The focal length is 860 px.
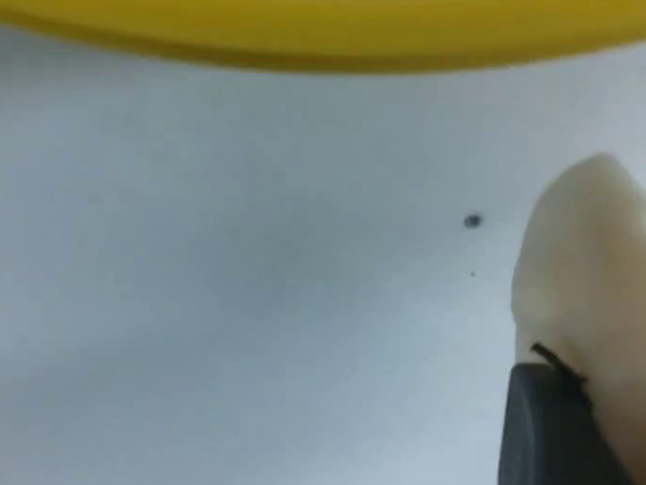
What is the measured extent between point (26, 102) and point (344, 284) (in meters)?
0.06

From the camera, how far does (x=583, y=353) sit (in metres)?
0.11

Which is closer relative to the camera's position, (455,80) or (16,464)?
(455,80)

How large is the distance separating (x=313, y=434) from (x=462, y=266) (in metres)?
0.04

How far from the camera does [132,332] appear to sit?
145 millimetres

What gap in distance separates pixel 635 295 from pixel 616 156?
4.2 cm

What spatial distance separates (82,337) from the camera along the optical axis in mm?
145

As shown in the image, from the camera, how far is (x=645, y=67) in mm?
133

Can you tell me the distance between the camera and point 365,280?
0.14m

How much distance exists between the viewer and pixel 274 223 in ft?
0.46

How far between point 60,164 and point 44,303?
0.02 meters

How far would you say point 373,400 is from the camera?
15.2 cm

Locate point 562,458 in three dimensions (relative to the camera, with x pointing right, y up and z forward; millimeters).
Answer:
(25, -22, 89)

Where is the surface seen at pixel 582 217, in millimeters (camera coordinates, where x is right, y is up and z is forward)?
(34, 3, 114)

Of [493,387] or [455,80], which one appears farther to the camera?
[493,387]

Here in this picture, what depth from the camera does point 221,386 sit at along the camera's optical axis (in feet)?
0.49

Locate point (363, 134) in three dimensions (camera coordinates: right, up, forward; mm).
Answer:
(6, 17, 134)

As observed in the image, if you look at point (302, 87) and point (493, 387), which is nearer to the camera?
point (302, 87)

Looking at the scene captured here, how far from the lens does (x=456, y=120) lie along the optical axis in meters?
0.13
